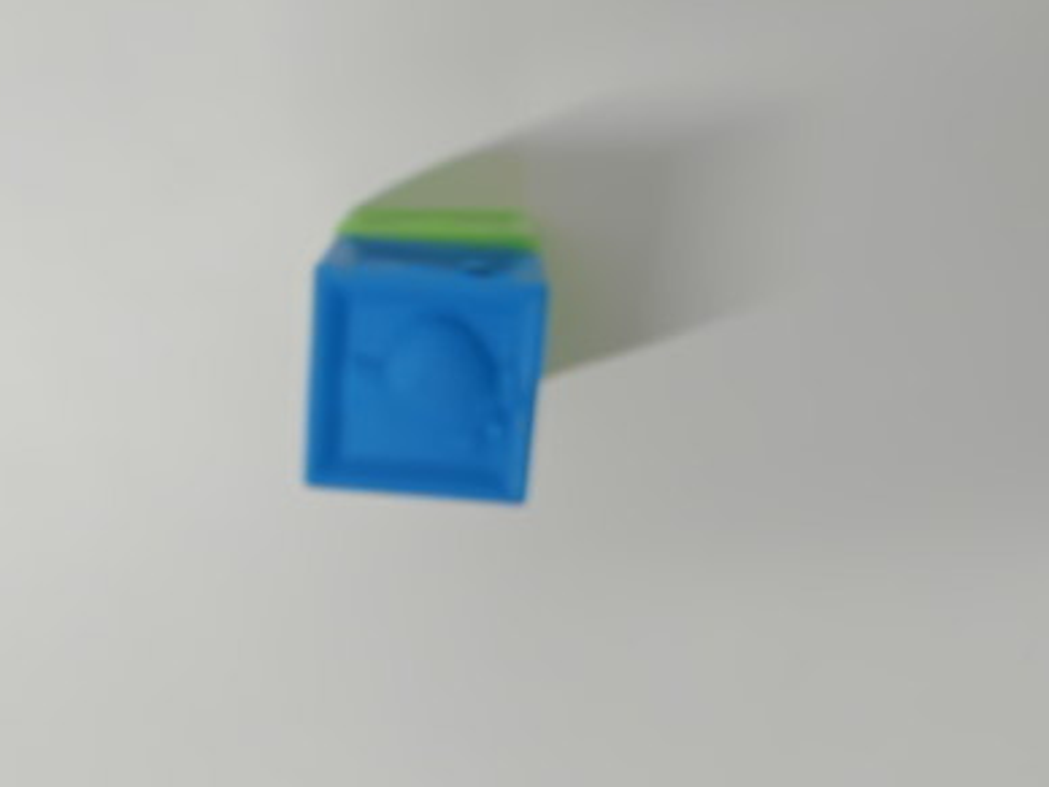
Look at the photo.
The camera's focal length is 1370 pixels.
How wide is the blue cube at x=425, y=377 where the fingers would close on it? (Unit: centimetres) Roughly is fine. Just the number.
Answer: 5
